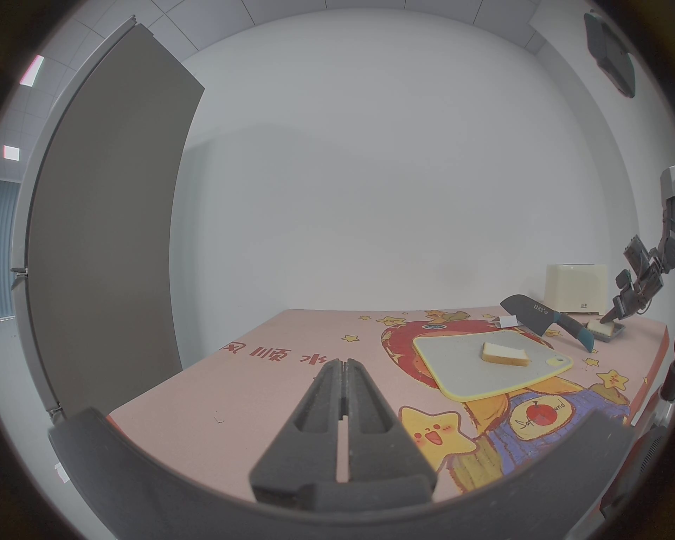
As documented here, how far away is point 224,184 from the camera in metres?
0.667

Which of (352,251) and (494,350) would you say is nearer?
(494,350)

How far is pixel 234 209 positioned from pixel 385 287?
2.136ft

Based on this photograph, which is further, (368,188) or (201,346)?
(201,346)

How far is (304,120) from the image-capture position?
626 mm

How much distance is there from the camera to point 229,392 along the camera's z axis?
18.7 centimetres

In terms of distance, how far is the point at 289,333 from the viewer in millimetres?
409

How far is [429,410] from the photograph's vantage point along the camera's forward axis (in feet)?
0.522

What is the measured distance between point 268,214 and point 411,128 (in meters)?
0.652

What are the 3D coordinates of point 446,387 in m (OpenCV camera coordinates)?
(0.139, 0.151, 0.188)

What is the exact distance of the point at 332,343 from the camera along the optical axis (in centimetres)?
36.1

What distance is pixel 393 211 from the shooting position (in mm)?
609

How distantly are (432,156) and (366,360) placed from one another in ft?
2.376

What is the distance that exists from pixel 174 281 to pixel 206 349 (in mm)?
360

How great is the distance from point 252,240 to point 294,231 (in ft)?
0.570

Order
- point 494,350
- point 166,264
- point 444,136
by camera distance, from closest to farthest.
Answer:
point 494,350 → point 166,264 → point 444,136

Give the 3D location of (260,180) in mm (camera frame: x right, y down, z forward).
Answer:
(-297, -346, 651)

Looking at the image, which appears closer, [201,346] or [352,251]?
[352,251]

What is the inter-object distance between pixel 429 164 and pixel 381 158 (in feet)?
0.606

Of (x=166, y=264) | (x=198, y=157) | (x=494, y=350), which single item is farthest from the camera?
(x=198, y=157)

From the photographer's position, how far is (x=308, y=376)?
9.53 inches

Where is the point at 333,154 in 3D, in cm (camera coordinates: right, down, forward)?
(-1.3, -42.6, 62.2)

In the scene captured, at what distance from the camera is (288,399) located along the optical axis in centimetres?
18.9
